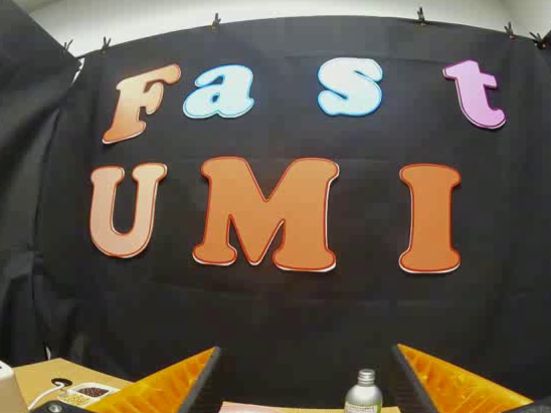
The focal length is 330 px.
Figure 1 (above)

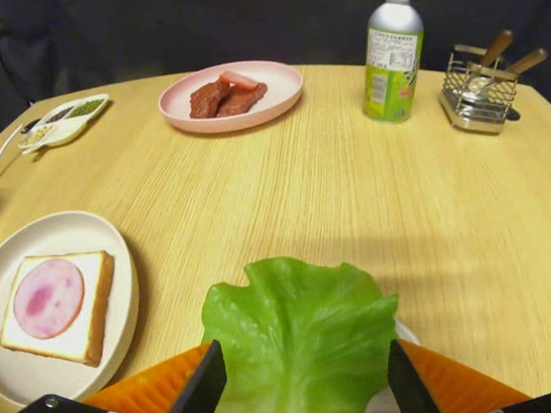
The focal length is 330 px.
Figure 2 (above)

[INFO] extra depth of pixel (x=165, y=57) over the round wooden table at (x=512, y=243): 42.9 cm
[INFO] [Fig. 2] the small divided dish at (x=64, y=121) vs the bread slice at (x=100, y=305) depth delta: 25.9 cm
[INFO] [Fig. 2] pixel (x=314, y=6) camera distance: 47.8 cm
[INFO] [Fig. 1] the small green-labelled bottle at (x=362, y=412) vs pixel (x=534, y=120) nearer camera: the small green-labelled bottle at (x=362, y=412)
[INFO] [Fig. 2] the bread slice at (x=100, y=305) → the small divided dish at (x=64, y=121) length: 42.6 cm
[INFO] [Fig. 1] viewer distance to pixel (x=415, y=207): 72.0 cm
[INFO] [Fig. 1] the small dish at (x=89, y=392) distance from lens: 50.8 cm
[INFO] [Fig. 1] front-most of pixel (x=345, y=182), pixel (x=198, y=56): pixel (x=345, y=182)
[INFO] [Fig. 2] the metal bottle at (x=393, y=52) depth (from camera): 26.8 cm
